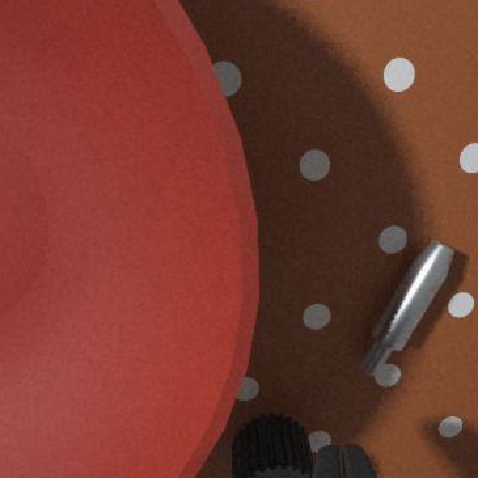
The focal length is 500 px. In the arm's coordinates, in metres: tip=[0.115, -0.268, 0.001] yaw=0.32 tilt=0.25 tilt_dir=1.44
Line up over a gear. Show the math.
Gear: at (266, 466)
Spot straight below the gripper: (315, 367)
Error right in the image ≈ -0.017 m
Error up in the image ≈ -0.016 m
Image right, in the arm's axes = (cos(yaw), sin(yaw)) = (cos(0.32), sin(0.32)) = (0.949, 0.315)
Image up, in the arm's axes = (-sin(yaw), cos(yaw)) = (-0.315, 0.949)
Move = error right × image right + error up × image up = -0.017 × (0.949, 0.315) + (-0.016) × (-0.315, 0.949) = (-0.011, -0.021) m
New position = tip + move = (0.115, -0.268) + (-0.011, -0.021) = (0.104, -0.289) m
Distance to move = √((-0.011)² + (-0.021)²) = 0.024 m
Already lined up (within 0.02 m)? 0.024 ≥ 0.02, so no
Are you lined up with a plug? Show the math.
Plug: at (409, 304)
Spot straight below the gripper: (315, 367)
Error right in the image ≈ 0.024 m
Error up in the image ≈ 0.022 m
Image right, in the arm's axes = (cos(yaw), sin(yaw)) = (cos(0.32), sin(0.32)) = (0.949, 0.315)
Image up, in the arm's axes = (-sin(yaw), cos(yaw)) = (-0.315, 0.949)
Move = error right × image right + error up × image up = 0.024 × (0.949, 0.315) + 0.022 × (-0.315, 0.949) = (0.016, 0.028) m
New position = tip + move = (0.115, -0.268) + (0.016, 0.028) = (0.131, -0.240) m
Distance to move = √(0.016² + 0.028²) = 0.032 m
Lined up (within 0.02 m)? 0.032 ≥ 0.02, so no
